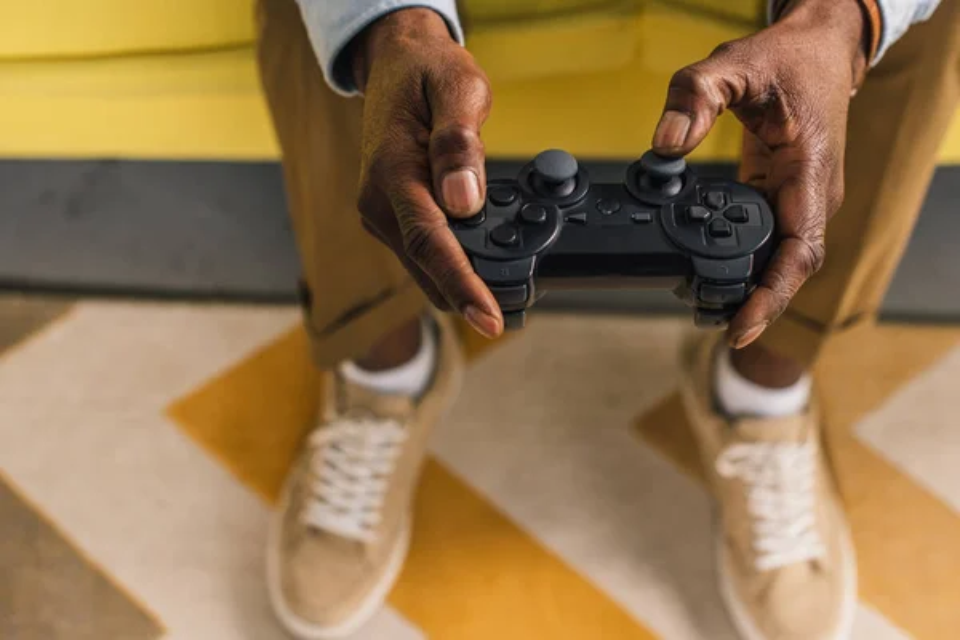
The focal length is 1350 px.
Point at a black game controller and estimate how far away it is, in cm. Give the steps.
Position in the image: (620, 236)
Edges: (450, 226), (773, 239)
Size in pixels = √((773 - 450)² + (239 - 226)²) = 323 px
True size ≈ 15.2 cm
Distance from the camera = focal length · true size / size in pixels = 1350 · 15.2 / 323 = 63.5 cm
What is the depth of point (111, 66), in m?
0.914
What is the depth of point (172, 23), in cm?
89.1
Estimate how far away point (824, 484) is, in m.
0.953
